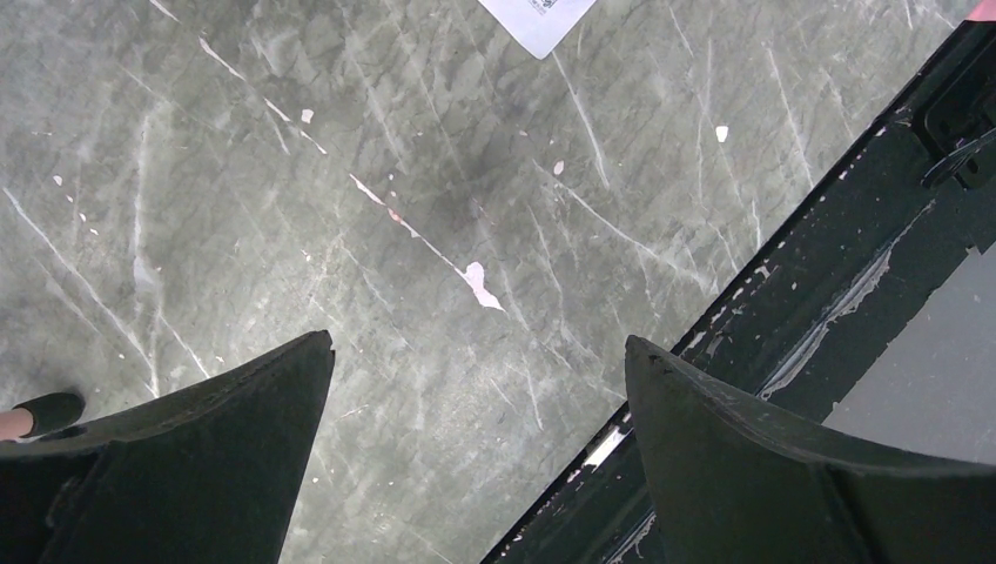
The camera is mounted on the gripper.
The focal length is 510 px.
Sideways adjustment for the white page?
A) left 35 mm B) right 35 mm
Answer: B) right 35 mm
How far in front of the tool tip does the white page sit along the approach axis, ignoring sideways offset?
A) 334 mm B) 521 mm C) 214 mm
Answer: C) 214 mm
